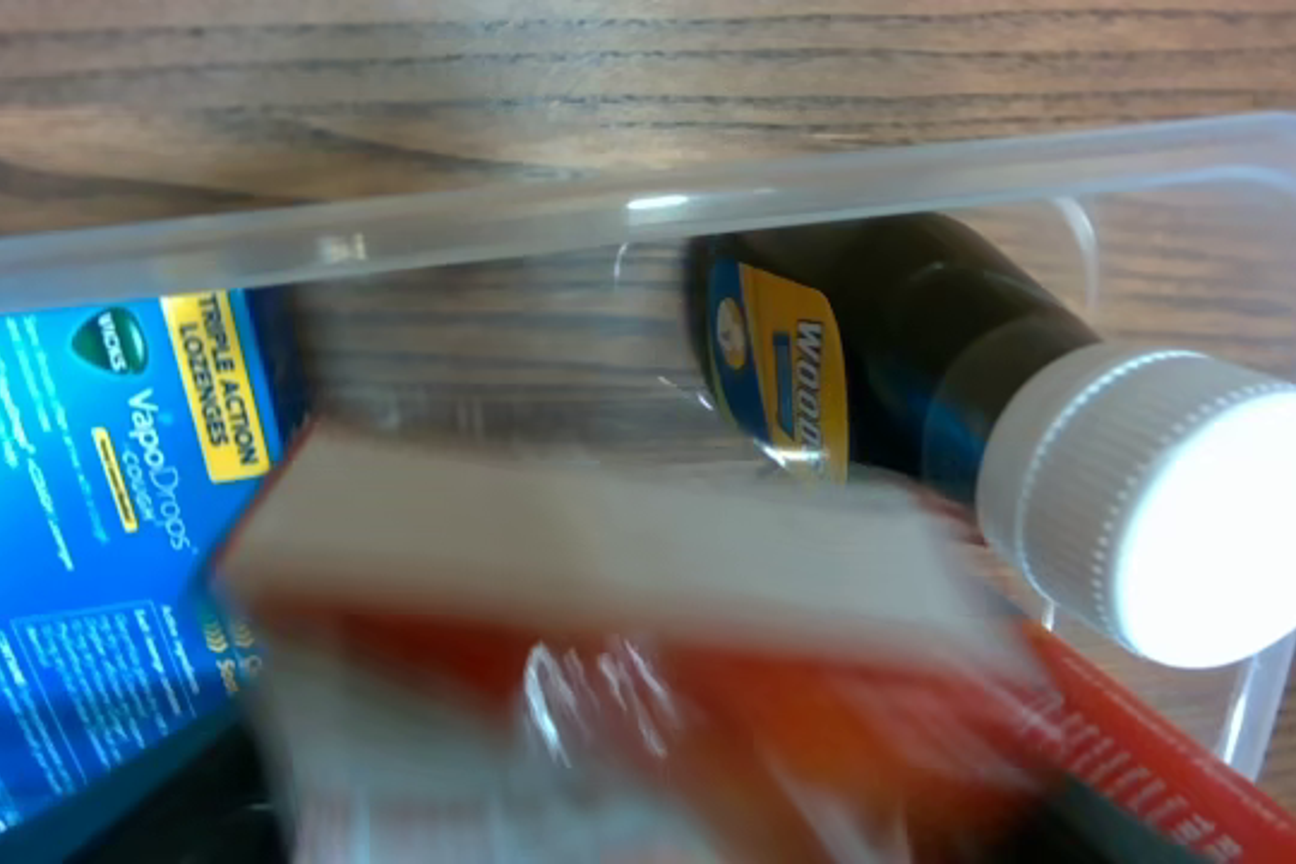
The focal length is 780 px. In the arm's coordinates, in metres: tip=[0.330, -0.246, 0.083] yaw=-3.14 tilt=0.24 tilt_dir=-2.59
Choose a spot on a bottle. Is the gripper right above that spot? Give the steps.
Bottle: pixel (1158, 471)
Where the gripper would land: (516, 456)
Error right in the picture: about 0.047 m
Error up in the picture: about 0.038 m
Picture right, in the arm's axes = (cos(yaw), sin(yaw)) = (cos(-3.14), sin(-3.14)) = (-1.000, -0.002)
Picture up, in the arm's axes = (-sin(yaw), cos(yaw)) = (0.002, -1.000)
Move = error right * picture right + error up * picture up = 0.047 * (-1.000, -0.002) + 0.038 * (0.002, -1.000) = (-0.047, -0.038) m
Target = tip + move = (0.330, -0.246) + (-0.047, -0.038) = (0.283, -0.284) m
Length of the move = sqrt((-0.047)^2 + (-0.038)^2) = 0.060 m
Lined up (within 0.02 m)? 0.060 >= 0.02, so no
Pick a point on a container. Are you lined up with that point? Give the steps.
Container: pixel (490, 298)
Where the gripper would land: (516, 456)
Error right in the picture: about -0.005 m
Error up in the picture: about 0.036 m
Picture right, in the arm's axes = (cos(yaw), sin(yaw)) = (cos(-3.14), sin(-3.14)) = (-1.000, -0.002)
Picture up, in the arm's axes = (-sin(yaw), cos(yaw)) = (0.002, -1.000)
Move = error right * picture right + error up * picture up = -0.005 * (-1.000, -0.002) + 0.036 * (0.002, -1.000) = (0.005, -0.036) m
Target = tip + move = (0.330, -0.246) + (0.005, -0.036) = (0.335, -0.282) m
Length of the move = sqrt(0.005^2 + (-0.036)^2) = 0.036 m
Lined up (within 0.02 m)? 0.036 >= 0.02, so no
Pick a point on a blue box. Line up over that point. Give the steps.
Blue box: pixel (58, 435)
Where the gripper would land: (516, 456)
Error right in the picture: about -0.078 m
Error up in the picture: about 0.021 m
Picture right, in the arm's axes = (cos(yaw), sin(yaw)) = (cos(-3.14), sin(-3.14)) = (-1.000, -0.002)
Picture up, in the arm's axes = (-sin(yaw), cos(yaw)) = (0.002, -1.000)
Move = error right * picture right + error up * picture up = -0.078 * (-1.000, -0.002) + 0.021 * (0.002, -1.000) = (0.078, -0.021) m
Target = tip + move = (0.330, -0.246) + (0.078, -0.021) = (0.408, -0.267) m
Length of the move = sqrt(0.078^2 + (-0.021)^2) = 0.081 m
Lined up before moving (within 0.02 m)? 0.081 >= 0.02, so no
